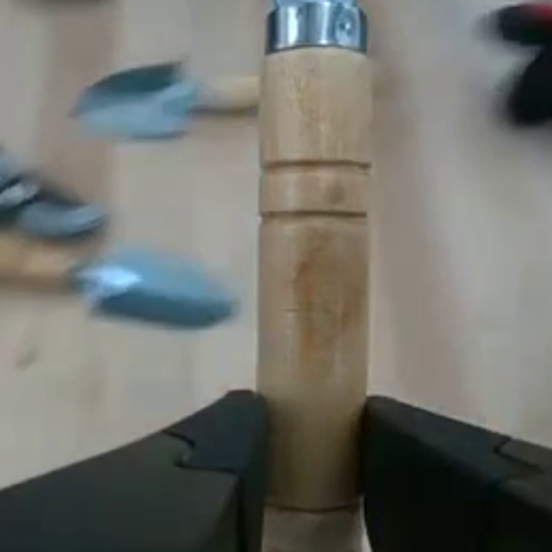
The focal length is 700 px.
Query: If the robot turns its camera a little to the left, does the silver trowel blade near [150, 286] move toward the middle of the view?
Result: yes
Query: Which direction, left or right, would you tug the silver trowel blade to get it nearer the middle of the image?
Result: right
